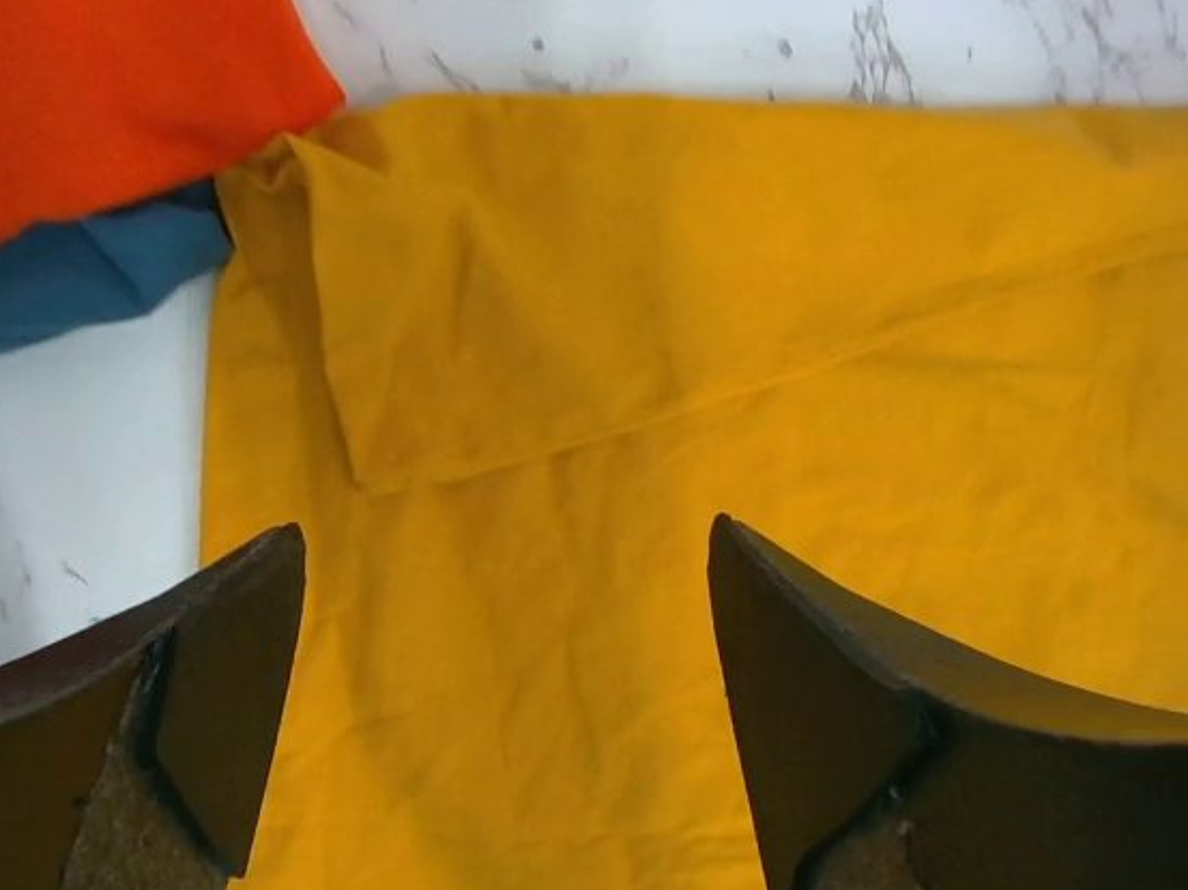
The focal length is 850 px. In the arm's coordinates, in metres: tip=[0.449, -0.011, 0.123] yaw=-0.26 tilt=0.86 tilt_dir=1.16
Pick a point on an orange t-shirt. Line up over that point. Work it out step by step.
Orange t-shirt: pixel (29, 72)
Going straight down, the gripper lands at: (448, 490)
Offset right in the image ~ -0.095 m
Offset up in the image ~ 0.096 m
Image right, in the arm's axes = (cos(yaw), sin(yaw)) = (cos(-0.26), sin(-0.26)) = (0.966, -0.257)
Image up, in the arm's axes = (-sin(yaw), cos(yaw)) = (0.257, 0.966)
Move = offset right * image right + offset up * image up = -0.095 * (0.966, -0.257) + 0.096 * (0.257, 0.966) = (-0.067, 0.117) m
New position = tip + move = (0.449, -0.011) + (-0.067, 0.117) = (0.382, 0.106) m
Length of the move = sqrt((-0.067)**2 + 0.117**2) = 0.135 m
Lined up to begin with (within 0.02 m)? 0.135 >= 0.02, so no
